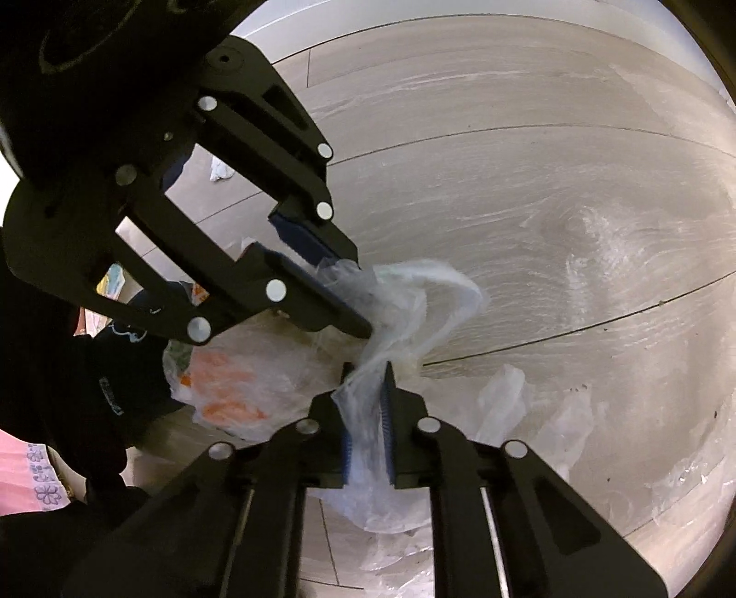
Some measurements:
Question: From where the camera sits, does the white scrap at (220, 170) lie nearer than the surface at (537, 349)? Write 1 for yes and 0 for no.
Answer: 0

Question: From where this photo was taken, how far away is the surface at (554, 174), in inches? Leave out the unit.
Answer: 6.3

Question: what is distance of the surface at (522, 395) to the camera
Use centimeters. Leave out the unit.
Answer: 13.6

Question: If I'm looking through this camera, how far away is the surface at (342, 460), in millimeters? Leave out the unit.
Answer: 71

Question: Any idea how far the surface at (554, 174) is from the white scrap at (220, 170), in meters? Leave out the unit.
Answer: 0.326

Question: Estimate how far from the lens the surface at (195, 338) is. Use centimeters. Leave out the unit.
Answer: 8.3

